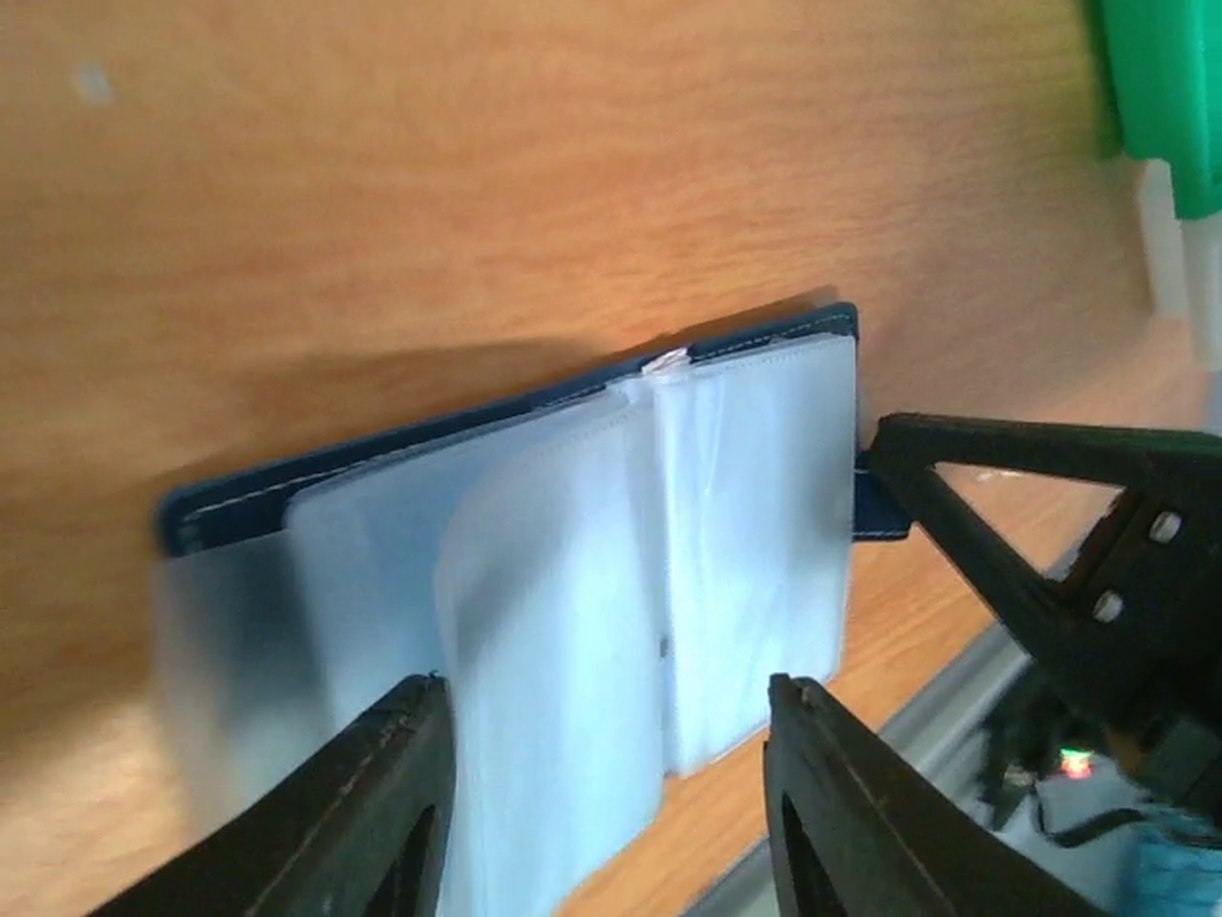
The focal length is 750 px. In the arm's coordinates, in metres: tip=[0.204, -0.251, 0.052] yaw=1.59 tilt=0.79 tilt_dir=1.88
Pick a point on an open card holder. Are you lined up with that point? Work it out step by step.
Open card holder: pixel (573, 574)
Where the gripper would land if it went straight down: (483, 639)
Offset right in the image ≈ 0.018 m
Offset up in the image ≈ 0.006 m
Image right, in the arm's axes = (cos(yaw), sin(yaw)) = (cos(1.59), sin(1.59)) = (-0.019, 1.000)
Image up, in the arm's axes = (-sin(yaw), cos(yaw)) = (-1.000, -0.019)
Move = offset right · image right + offset up · image up = 0.018 · (-0.019, 1.000) + 0.006 · (-1.000, -0.019) = (-0.006, 0.018) m
New position = tip + move = (0.204, -0.251) + (-0.006, 0.018) = (0.198, -0.233) m
Length of the move = √((-0.006)² + 0.018²) = 0.019 m
Lined up (within 0.02 m)? 0.019 < 0.02, so yes
